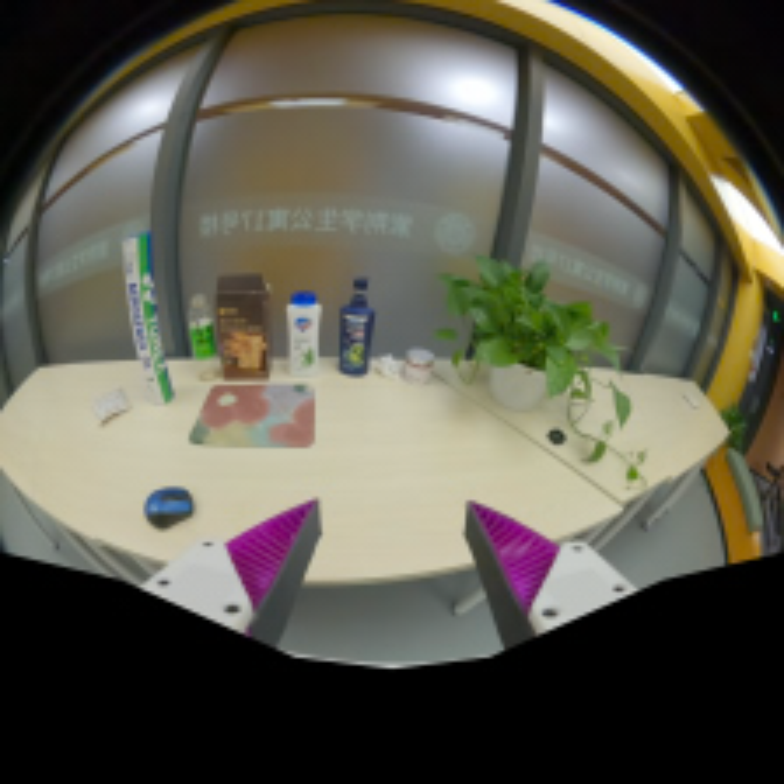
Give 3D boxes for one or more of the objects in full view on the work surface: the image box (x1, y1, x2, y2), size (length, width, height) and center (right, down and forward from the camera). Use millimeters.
- blue computer mouse: [144, 486, 192, 528]; [88, 51, 37]; [-340, 178, 345] mm

